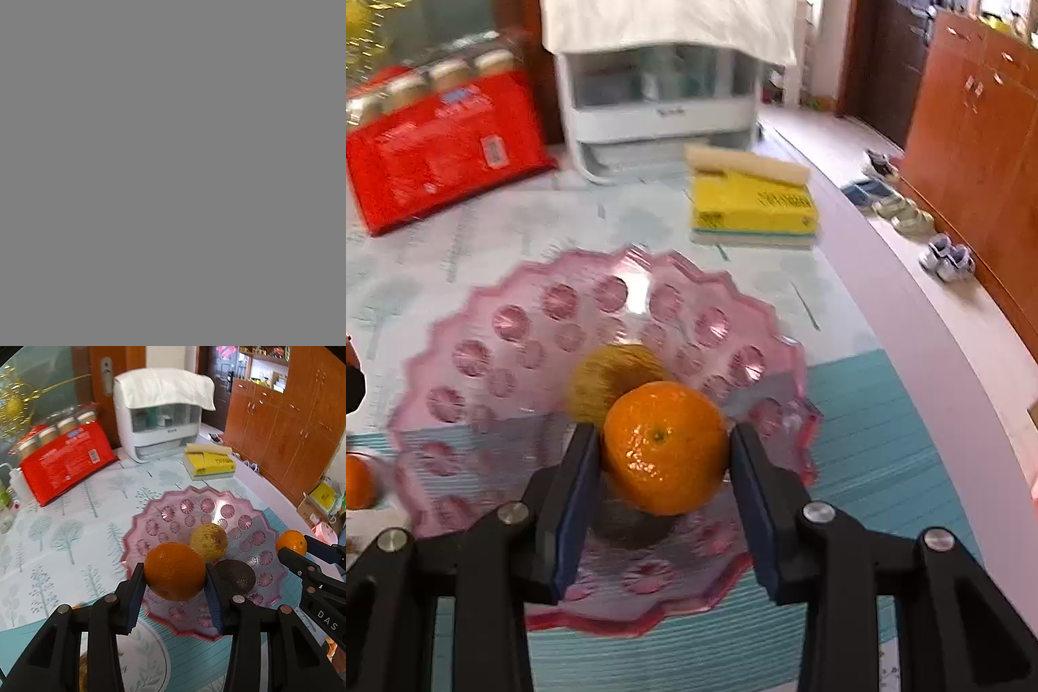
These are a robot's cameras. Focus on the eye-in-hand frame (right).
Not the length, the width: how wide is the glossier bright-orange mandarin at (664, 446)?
3.4cm.
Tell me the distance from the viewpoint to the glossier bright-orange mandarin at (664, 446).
10.2cm.
